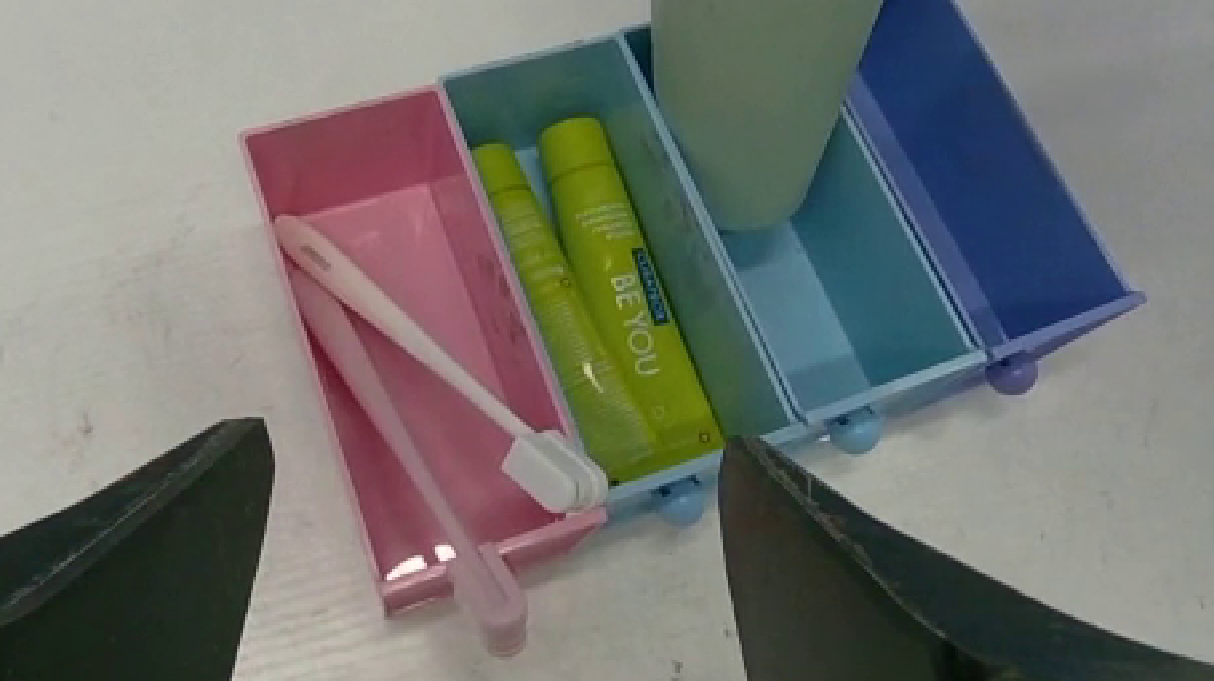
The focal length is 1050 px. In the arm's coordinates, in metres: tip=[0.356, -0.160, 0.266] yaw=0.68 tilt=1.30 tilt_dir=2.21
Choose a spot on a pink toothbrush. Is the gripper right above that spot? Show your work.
Pink toothbrush: pixel (486, 588)
Going straight down, the gripper lands at: (404, 656)
Error right in the image ≈ 0.018 m
Error up in the image ≈ 0.008 m
Image right, in the arm's axes = (cos(yaw), sin(yaw)) = (cos(0.68), sin(0.68)) = (0.778, 0.629)
Image up, in the arm's axes = (-sin(yaw), cos(yaw)) = (-0.629, 0.778)
Move = error right · image right + error up · image up = 0.018 · (0.778, 0.629) + 0.008 · (-0.629, 0.778) = (0.009, 0.018) m
New position = tip + move = (0.356, -0.160) + (0.009, 0.018) = (0.365, -0.142) m
Distance to move = √(0.009² + 0.018²) = 0.02012 m
Lined up (within 0.02 m)? 0.02012 ≥ 0.02, so no
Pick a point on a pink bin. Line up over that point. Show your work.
Pink bin: pixel (374, 172)
Going straight down, the gripper lands at: (404, 656)
Error right in the image ≈ -0.025 m
Error up in the image ≈ 0.178 m
Image right, in the arm's axes = (cos(yaw), sin(yaw)) = (cos(0.68), sin(0.68)) = (0.778, 0.629)
Image up, in the arm's axes = (-sin(yaw), cos(yaw)) = (-0.629, 0.778)
Move = error right · image right + error up · image up = -0.025 · (0.778, 0.629) + 0.178 · (-0.629, 0.778) = (-0.131, 0.123) m
New position = tip + move = (0.356, -0.160) + (-0.131, 0.123) = (0.225, -0.037) m
Distance to move = √((-0.131)² + 0.123²) = 0.180 m
Lined up before moving (within 0.02 m)? 0.180 ≥ 0.02, so no
